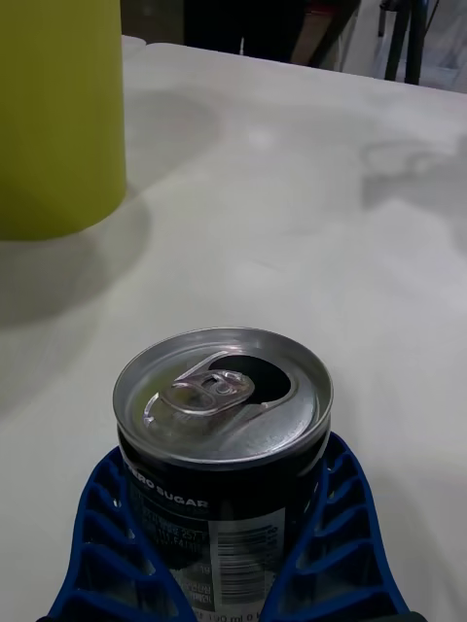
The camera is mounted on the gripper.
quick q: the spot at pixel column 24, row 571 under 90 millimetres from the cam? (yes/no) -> No.
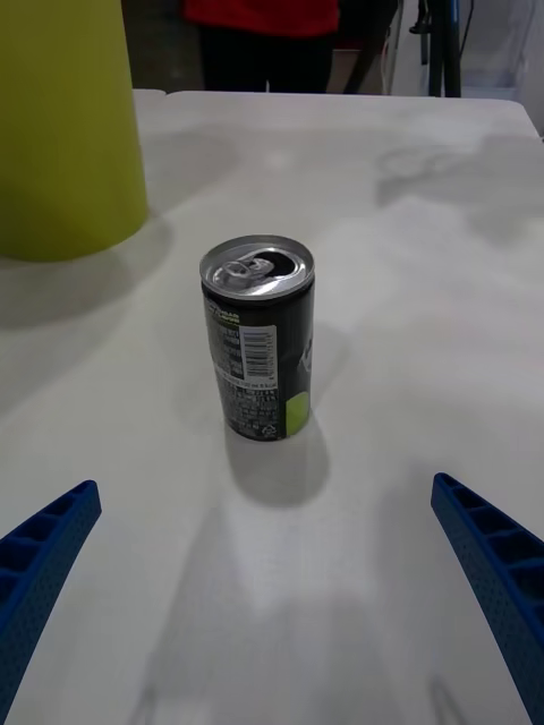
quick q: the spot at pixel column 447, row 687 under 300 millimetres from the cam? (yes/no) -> Yes.
